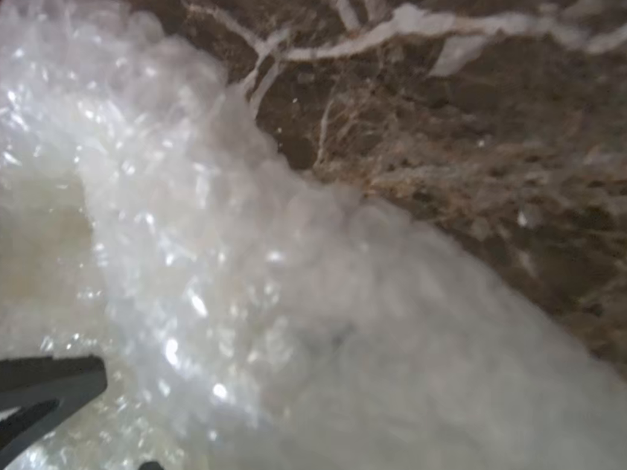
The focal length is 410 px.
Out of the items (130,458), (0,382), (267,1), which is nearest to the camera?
(0,382)

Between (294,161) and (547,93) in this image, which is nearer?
(547,93)

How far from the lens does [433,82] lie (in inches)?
4.78

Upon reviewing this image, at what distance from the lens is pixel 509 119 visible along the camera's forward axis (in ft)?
0.38

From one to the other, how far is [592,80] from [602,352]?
59 mm

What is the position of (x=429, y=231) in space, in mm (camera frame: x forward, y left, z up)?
(124, -31, 1)

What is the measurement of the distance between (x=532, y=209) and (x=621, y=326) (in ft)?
0.10

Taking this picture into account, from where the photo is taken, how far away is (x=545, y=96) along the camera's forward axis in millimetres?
112

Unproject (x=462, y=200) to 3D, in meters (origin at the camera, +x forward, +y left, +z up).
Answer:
(0.120, -0.038, 0.008)

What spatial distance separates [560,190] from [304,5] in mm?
89

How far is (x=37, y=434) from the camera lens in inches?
4.36

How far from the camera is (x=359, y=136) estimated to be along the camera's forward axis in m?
0.13

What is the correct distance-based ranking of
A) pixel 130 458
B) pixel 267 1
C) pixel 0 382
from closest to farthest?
pixel 0 382 → pixel 130 458 → pixel 267 1

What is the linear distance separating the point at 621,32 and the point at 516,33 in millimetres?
20

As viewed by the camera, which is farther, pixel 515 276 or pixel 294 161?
pixel 294 161

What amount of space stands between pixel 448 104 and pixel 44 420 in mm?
146

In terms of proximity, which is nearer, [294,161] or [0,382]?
[0,382]

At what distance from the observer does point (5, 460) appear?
0.11 m

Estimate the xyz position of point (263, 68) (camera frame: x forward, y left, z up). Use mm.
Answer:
(143, 19, 54)

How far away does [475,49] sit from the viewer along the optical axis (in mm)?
117

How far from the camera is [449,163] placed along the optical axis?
0.397 feet

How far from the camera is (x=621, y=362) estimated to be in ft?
0.36
